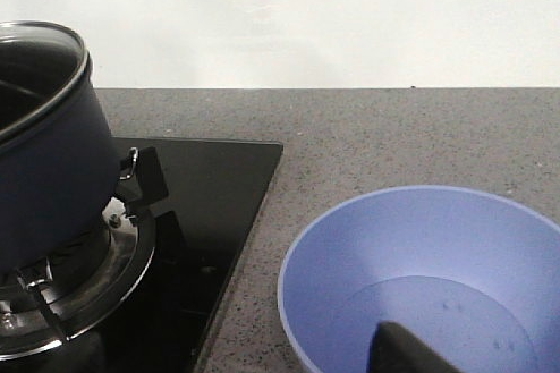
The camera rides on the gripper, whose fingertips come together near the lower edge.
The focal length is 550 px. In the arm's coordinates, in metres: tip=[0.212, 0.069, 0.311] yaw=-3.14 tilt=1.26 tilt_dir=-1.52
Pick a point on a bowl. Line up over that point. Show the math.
Bowl: pixel (485, 279)
Where the gripper would land: below the picture
Gap right in the picture ≈ 0.116 m
Gap up in the picture ≈ 0.151 m
Picture right, in the arm's axes = (cos(yaw), sin(yaw)) = (cos(-3.14), sin(-3.14)) = (-1.000, -0.002)
Picture up, in the arm's axes = (-sin(yaw), cos(yaw)) = (0.002, -1.000)
Move = gap right * picture right + gap up * picture up = 0.116 * (-1.000, -0.002) + 0.151 * (0.002, -1.000) = (-0.116, -0.151) m
Target = tip + move = (0.212, 0.069) + (-0.116, -0.151) = (0.096, -0.082) m
Distance to move = sqrt((-0.116)^2 + (-0.151)^2) = 0.190 m
Lined up before moving (within 0.02 m)? 0.190 >= 0.02, so no
